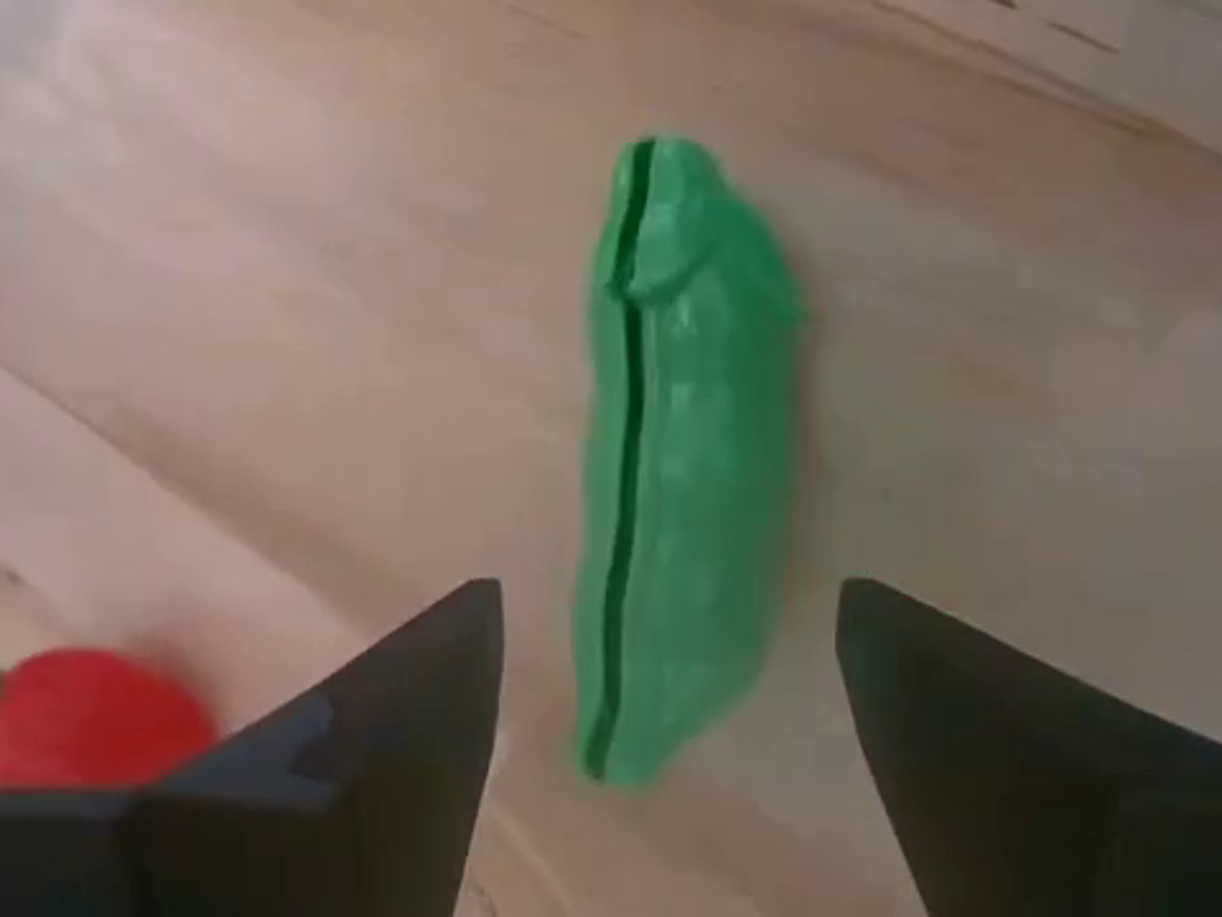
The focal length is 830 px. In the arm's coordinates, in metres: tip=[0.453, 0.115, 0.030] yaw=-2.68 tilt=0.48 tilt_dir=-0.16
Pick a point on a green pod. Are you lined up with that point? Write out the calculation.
Green pod: pixel (675, 459)
Going straight down, the gripper lands at: (720, 576)
Error right in the image ≈ -0.005 m
Error up in the image ≈ 0.018 m
Image right, in the arm's axes = (cos(yaw), sin(yaw)) = (cos(-2.68), sin(-2.68)) = (-0.895, -0.445)
Image up, in the arm's axes = (-sin(yaw), cos(yaw)) = (0.445, -0.895)
Move = error right · image right + error up · image up = -0.005 · (-0.895, -0.445) + 0.018 · (0.445, -0.895) = (0.012, -0.014) m
New position = tip + move = (0.453, 0.115) + (0.012, -0.014) = (0.465, 0.101) m
Length of the move = √(0.012² + (-0.014)²) = 0.018 m
Lined up (within 0.02 m)? 0.018 < 0.02, so yes
